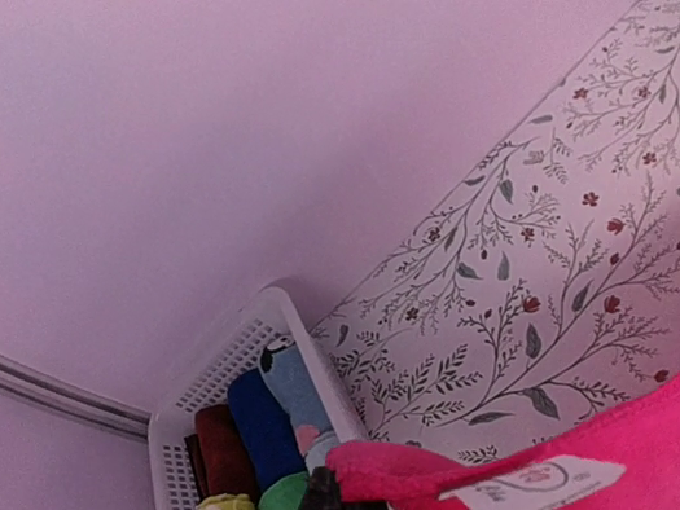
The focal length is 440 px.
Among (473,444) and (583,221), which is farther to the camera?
(583,221)

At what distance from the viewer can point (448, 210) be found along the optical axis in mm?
481

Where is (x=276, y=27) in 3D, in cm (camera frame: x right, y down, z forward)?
(-5.2, -18.5, 32.6)

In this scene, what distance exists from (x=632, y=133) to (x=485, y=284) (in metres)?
0.22

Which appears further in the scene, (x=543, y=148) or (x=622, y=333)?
(x=543, y=148)

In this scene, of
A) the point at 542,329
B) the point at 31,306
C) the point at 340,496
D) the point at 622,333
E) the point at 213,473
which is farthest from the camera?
the point at 213,473

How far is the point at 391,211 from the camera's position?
18.78 inches

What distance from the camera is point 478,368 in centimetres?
37.2

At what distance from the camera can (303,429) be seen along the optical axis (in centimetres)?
38.9

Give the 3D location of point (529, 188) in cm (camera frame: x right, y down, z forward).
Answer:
(19.4, -6.9, 42.2)

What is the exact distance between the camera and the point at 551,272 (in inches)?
14.40

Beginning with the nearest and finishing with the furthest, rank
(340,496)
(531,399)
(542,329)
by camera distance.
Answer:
(340,496), (531,399), (542,329)

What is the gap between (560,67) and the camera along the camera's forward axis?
0.45 m

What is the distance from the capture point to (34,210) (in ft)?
1.08

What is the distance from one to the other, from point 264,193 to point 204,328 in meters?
0.17

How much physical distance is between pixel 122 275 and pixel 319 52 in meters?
0.28

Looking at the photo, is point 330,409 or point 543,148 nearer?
point 330,409

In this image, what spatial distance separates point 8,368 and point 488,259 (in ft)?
1.76

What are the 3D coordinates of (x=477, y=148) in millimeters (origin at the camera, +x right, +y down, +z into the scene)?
(154, -120, 471)

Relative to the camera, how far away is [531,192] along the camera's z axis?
1.370 feet

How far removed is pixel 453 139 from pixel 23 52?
41.6cm

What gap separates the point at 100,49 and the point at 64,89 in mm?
44

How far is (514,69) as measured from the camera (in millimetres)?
426
